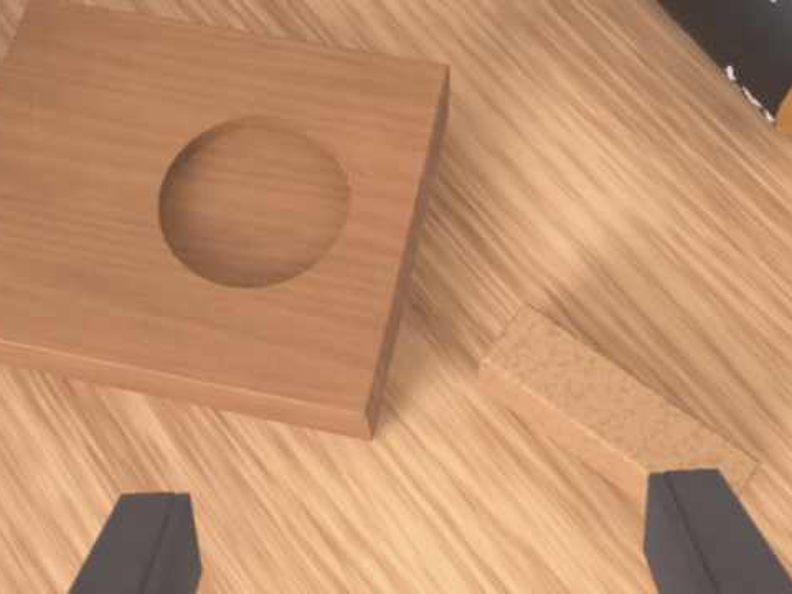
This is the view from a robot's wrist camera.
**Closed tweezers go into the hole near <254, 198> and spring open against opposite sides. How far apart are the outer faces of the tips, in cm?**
3.9

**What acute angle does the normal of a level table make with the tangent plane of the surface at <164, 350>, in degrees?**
90

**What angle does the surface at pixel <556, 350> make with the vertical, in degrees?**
90

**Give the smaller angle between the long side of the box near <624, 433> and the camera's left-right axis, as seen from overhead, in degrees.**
38

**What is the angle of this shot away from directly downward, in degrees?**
22

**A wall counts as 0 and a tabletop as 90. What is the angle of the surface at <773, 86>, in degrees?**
0

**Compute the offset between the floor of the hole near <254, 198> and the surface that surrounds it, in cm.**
0.5

